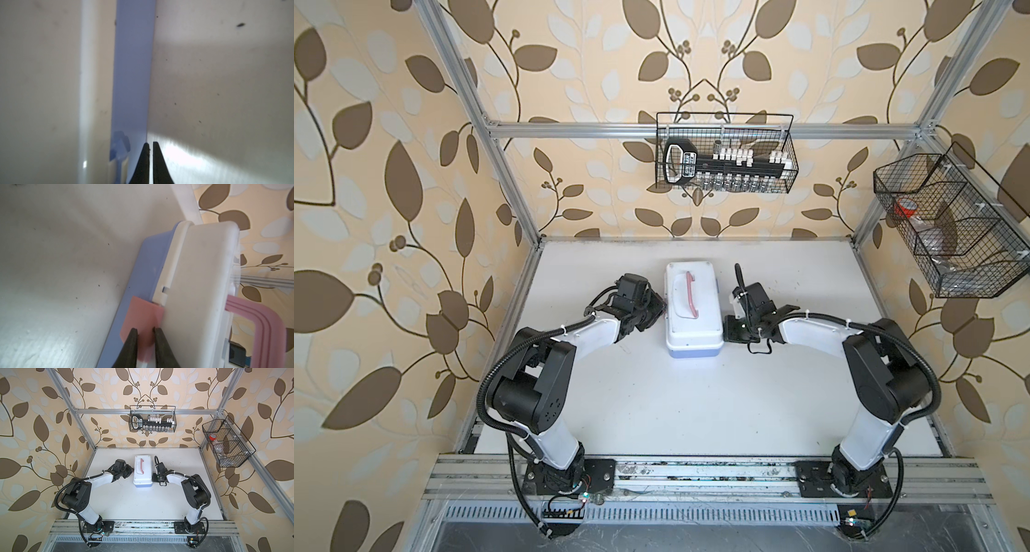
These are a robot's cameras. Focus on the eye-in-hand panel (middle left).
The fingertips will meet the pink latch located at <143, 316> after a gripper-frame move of zero centimetres left, zero centimetres up and two centimetres forward.
